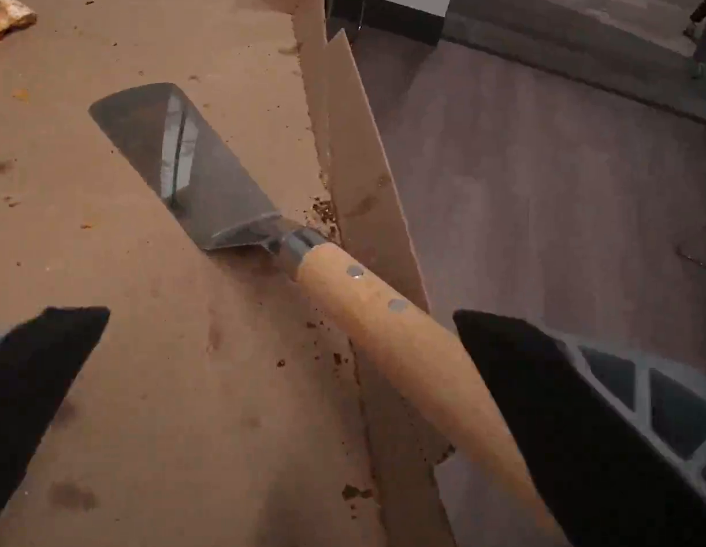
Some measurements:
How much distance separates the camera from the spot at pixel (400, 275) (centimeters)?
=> About 22.8 centimeters from the camera.
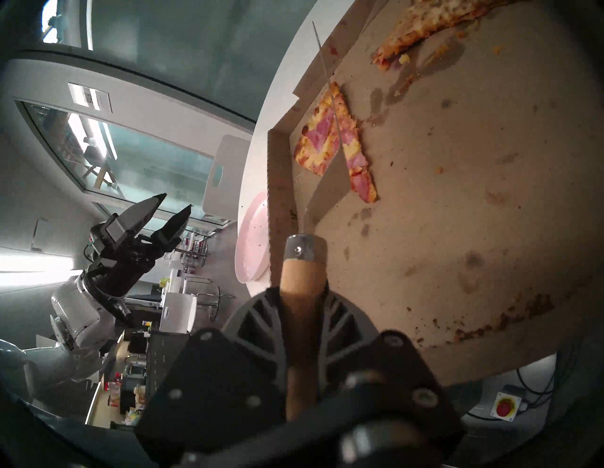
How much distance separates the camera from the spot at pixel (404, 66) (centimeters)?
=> About 22.2 centimeters from the camera.
